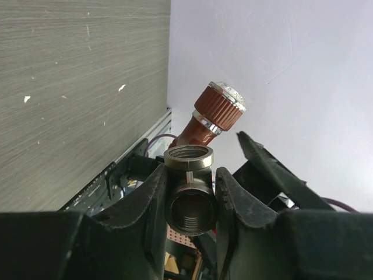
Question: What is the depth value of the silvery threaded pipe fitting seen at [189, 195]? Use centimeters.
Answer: 12.1 centimetres

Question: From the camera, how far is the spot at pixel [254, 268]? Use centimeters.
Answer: 5.5 centimetres

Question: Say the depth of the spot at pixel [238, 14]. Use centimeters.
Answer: 68.0 centimetres

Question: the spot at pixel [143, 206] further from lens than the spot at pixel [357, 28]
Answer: No

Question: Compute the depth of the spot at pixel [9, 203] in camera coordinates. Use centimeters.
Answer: 32.0 centimetres

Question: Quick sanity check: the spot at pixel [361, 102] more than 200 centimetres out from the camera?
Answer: No

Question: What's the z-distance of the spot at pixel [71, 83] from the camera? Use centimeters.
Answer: 38.7 centimetres

